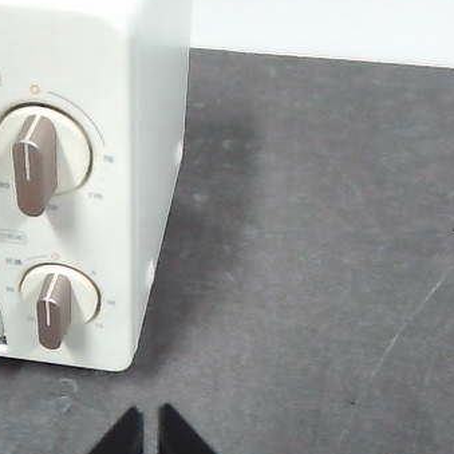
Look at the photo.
1. Camera-to-knob at (46, 150) range, in cm? No need to be exact.
21
2. How wide do my fingers need to spread to hold the knob at (46, 150), in cm? No need to be exact.
3
